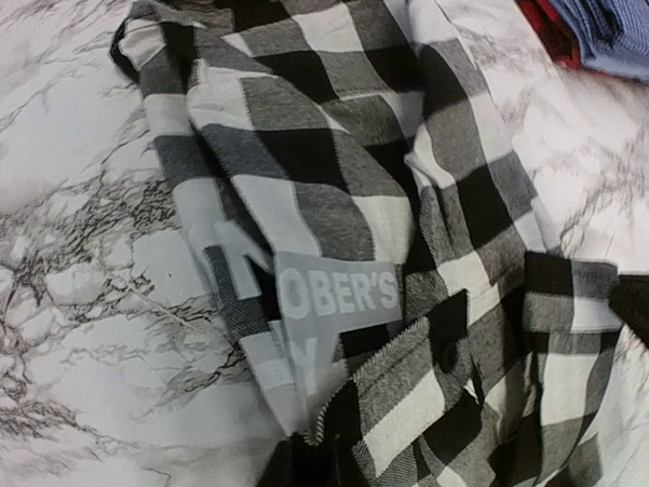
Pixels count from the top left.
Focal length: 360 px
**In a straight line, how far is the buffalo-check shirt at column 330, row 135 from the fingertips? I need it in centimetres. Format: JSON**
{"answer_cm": 15.0}

